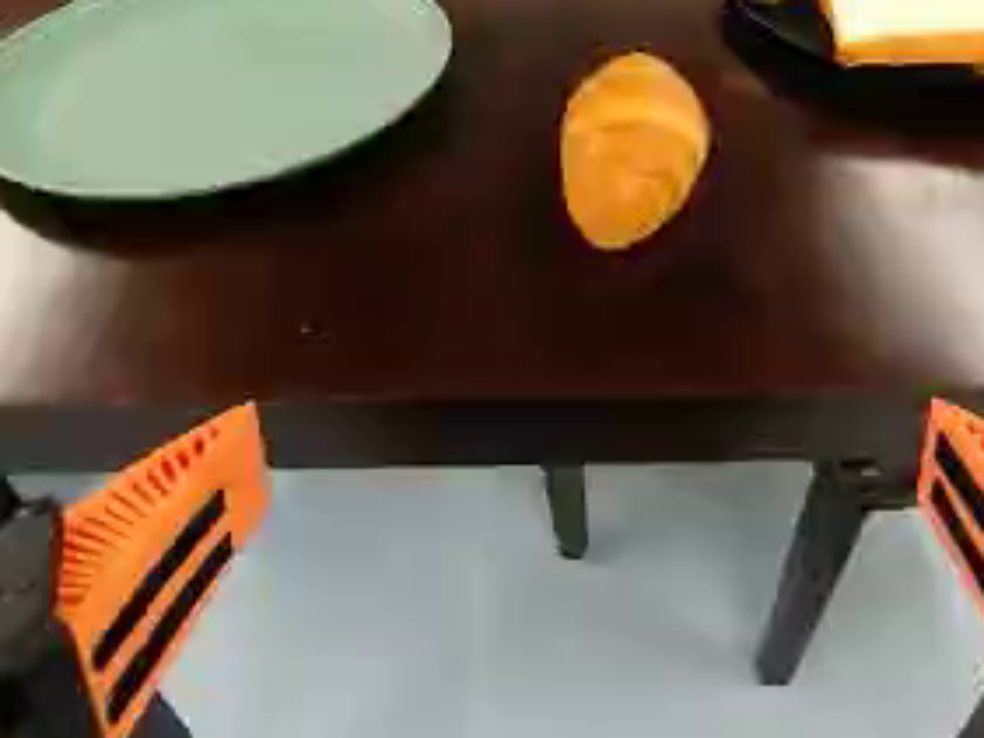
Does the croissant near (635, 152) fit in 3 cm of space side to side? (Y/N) N
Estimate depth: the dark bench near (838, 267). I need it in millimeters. The camera is 357 mm from the dark bench near (838, 267).
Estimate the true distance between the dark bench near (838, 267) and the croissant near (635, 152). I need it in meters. Around 0.10 m, point to point.
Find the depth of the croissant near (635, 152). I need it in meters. That's 0.36 m.
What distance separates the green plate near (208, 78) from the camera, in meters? Estimated at 0.47 m.
